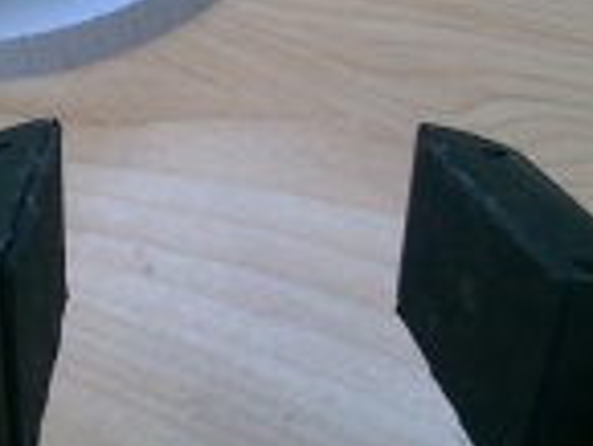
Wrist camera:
How far is the spot at [96, 92] to the spot at [235, 419] in mm? About 96mm.
Judge whether the spot at [251, 34] lies more than 100mm away from the camera. yes
Distance of the spot at [2, 173] from the lens in mm? Approximately 89mm.
400mm: is the spot at [316, 353] farther than that from the camera? no
Tell me the distance from the viewpoint to the spot at [235, 419]. (in mm) It's roughly 183mm from the lens.
What's the depth to the spot at [210, 96] in mm? Around 229mm.
